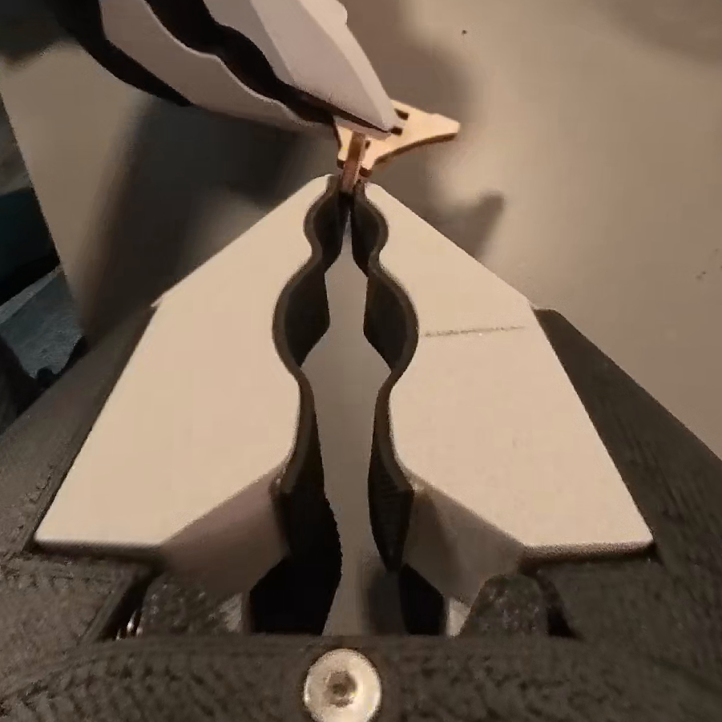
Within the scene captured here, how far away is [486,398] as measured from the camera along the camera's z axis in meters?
0.083

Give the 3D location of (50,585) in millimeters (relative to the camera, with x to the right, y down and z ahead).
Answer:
(-30, 20, 66)

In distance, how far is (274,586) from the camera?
0.532ft

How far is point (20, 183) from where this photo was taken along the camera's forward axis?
1.475m

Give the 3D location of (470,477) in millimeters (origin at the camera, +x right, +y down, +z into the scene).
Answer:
(12, 12, 75)

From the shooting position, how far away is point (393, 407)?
8.2cm

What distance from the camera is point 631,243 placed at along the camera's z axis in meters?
0.147

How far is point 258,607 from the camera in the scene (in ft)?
0.532

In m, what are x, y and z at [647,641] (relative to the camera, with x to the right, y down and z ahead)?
(0.025, 0.024, 0.063)

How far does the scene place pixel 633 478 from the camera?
0.075 meters

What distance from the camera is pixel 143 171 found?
0.753ft

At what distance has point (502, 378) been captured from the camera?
0.086 metres
